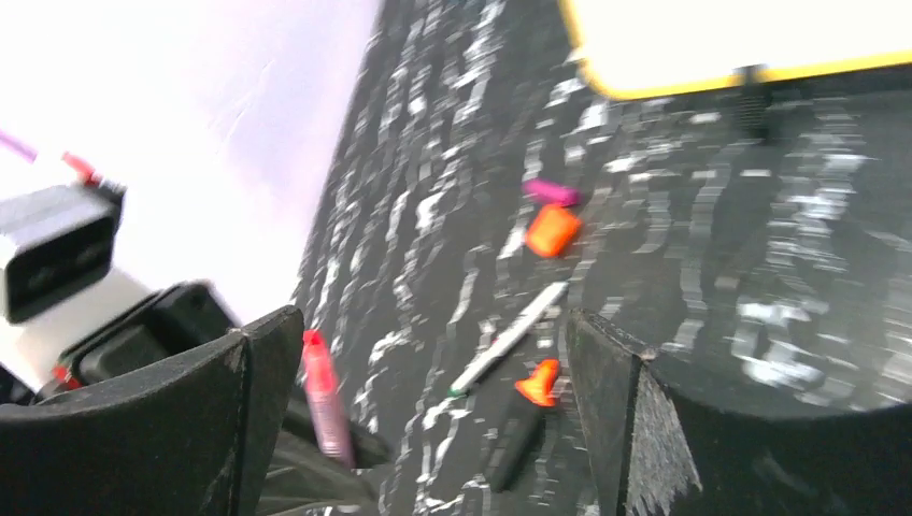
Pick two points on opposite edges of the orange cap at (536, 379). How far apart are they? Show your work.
Physical size ≈ 2.6 cm
Endpoints: (533, 403), (539, 364)
Size in the image = √((539 - 533)² + (403 - 364)²) = 39 px
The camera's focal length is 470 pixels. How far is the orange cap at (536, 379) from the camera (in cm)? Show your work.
Distance from the camera = focal length × physical size / size in the image = 470 × 2.6 / 39 = 31.3 cm
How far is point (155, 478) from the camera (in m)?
0.07
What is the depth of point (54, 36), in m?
0.46
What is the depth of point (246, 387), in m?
0.11
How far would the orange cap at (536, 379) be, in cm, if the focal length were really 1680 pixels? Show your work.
Distance from the camera = focal length × physical size / size in the image = 1680 × 2.6 / 39 = 112.0 cm
